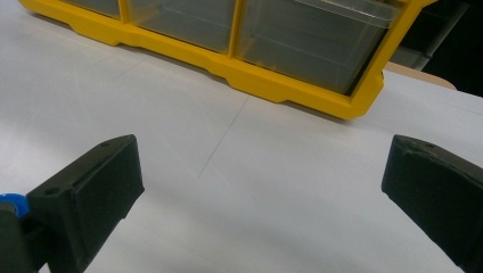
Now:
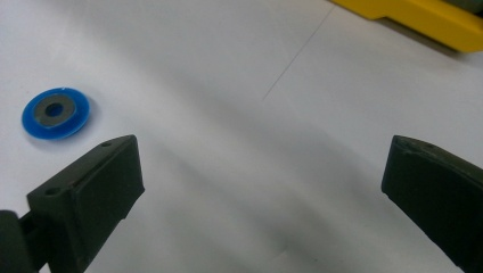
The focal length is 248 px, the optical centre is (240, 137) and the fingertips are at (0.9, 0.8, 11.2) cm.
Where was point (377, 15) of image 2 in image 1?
[281, 99]
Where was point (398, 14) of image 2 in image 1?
[294, 97]
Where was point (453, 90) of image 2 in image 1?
[347, 147]
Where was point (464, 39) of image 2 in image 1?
[342, 111]
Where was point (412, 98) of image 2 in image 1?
[319, 157]
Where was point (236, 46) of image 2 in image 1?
[171, 135]
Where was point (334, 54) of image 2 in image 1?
[253, 131]
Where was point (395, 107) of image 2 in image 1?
[307, 166]
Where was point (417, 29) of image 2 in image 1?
[311, 106]
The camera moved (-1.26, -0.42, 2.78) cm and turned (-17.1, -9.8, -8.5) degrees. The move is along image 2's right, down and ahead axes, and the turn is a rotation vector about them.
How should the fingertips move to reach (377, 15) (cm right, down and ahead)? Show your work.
Match in image 1: (281, 99)
Lens distortion: small
Without the rotation = (281, 99) rotated by (17.1, 9.8, 8.5) degrees = (345, 24)
Shift in x = 345 - 377 = -32 px
Pixels from centre = 345 - 240 = 105 px
Depth = (focal length · move right - pixels from centre · move ahead) / shift = (248 · (-1.26) - 105 · 2.78) / (-32) = (-312.48 - 291.9) / (-32) = -604.38 / (-32) = 18.9 cm
Right of the camera ≈ 10.6 cm
Down from the camera ≈ -9.4 cm
Offset = (right, down, depth) - fingertips = (10.6, -9.4, 18.9) - (0.9, 0.8, 11.2) = (9.7, -10.2, 7.7) cm
If I closed now, would that point be between the fingertips? no
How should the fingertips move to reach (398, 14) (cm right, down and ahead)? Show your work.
Match in image 1: (294, 97)
Lens distortion: small
Without the rotation = (294, 97) rotated by (17.1, 9.8, 8.5) degrees = (361, 23)
Shift in x = 361 - 398 = -37 px
Pixels from centre = 361 - 240 = 121 px
Depth = (focal length · move right - pixels from centre · move ahead) / shift = (248 · (-1.26) - 121 · 2.78) / (-37) = (-312.48 - 336.38) / (-37) = -648.86 / (-37) = 17.5 cm
Right of the camera ≈ 11.3 cm
Down from the camera ≈ -8.8 cm
Offset = (right, down, depth) - fingertips = (11.3, -8.8, 17.5) - (0.9, 0.8, 11.2) = (10.4, -9.6, 6.3) cm
If I closed now, would that point be between the fingertips? no
